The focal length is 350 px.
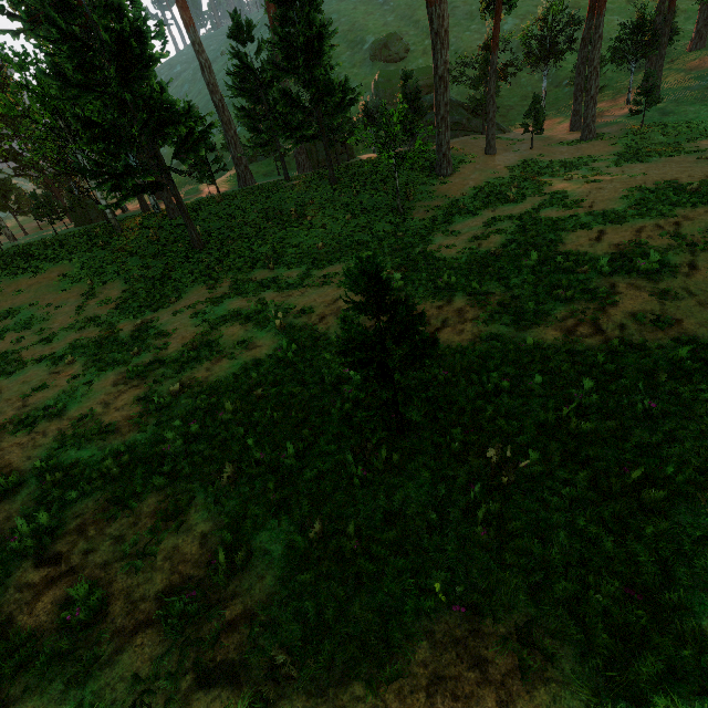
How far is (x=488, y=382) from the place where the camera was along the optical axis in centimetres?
767

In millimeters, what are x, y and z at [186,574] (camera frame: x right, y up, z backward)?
(-2600, -3424, -5492)

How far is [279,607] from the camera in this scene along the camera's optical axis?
15.7 ft

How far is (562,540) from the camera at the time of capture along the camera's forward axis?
4703 millimetres

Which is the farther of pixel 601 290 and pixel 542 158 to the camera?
pixel 542 158

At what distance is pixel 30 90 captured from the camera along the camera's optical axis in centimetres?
2045

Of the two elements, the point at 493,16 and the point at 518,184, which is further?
the point at 493,16

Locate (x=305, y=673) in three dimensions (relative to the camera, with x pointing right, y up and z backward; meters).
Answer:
(-0.56, -3.73, -4.13)

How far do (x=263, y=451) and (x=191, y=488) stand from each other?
1.50m

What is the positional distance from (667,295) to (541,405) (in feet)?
18.8

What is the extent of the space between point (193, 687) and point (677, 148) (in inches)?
1372

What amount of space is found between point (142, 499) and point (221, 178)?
50.5 m

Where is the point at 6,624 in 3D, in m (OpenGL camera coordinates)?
(-5.32, -4.14, -5.42)

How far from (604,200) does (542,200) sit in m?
3.13

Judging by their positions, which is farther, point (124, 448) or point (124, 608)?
point (124, 448)

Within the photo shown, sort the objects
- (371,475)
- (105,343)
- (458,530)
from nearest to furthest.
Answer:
(458,530)
(371,475)
(105,343)

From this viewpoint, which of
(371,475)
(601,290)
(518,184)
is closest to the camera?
(371,475)

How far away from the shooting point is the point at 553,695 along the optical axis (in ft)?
11.5

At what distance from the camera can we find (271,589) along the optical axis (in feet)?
16.5

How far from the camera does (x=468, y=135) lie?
35.6 meters

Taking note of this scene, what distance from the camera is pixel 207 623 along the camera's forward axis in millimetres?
4828

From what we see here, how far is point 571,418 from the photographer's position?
6434 millimetres

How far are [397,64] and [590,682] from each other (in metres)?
67.0
